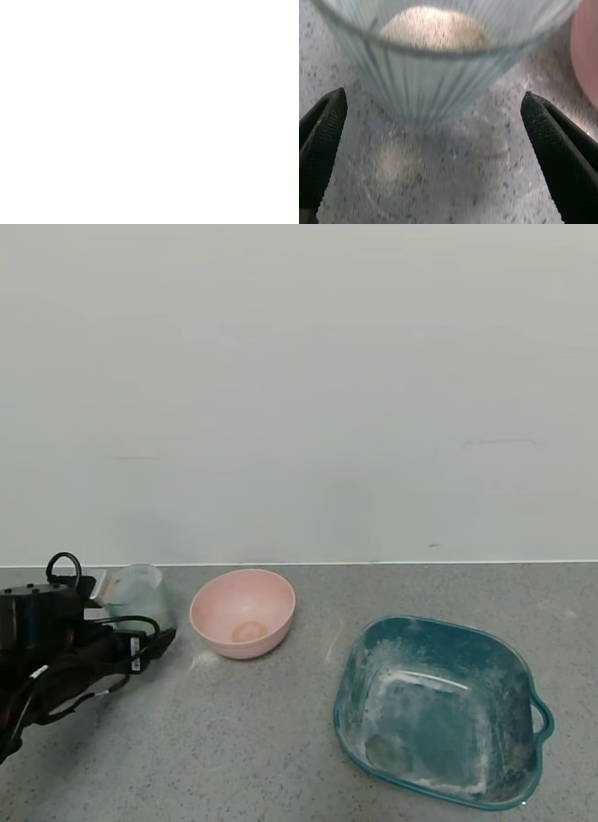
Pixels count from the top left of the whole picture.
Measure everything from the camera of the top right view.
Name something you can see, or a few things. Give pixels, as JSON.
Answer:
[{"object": "cup", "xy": [439, 50]}]

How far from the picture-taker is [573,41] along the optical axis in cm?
14.9

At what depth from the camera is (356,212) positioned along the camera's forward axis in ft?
0.440

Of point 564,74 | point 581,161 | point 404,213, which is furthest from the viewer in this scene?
point 564,74

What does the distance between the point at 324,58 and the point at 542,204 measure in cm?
17.5

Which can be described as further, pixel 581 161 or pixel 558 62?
pixel 558 62

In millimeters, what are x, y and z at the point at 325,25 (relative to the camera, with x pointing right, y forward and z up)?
(-94, 166, 66)

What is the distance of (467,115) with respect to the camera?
16.2 centimetres

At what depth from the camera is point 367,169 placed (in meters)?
0.142

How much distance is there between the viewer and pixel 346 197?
0.136m

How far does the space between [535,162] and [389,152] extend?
0.308 ft

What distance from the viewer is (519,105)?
170 millimetres

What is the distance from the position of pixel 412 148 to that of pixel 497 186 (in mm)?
58

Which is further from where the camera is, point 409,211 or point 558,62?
point 558,62

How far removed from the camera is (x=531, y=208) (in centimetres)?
15.1

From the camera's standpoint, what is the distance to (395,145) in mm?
149

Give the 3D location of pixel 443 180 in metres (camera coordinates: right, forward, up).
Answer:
(-0.004, 0.148, -0.042)

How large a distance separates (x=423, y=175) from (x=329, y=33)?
0.125 m
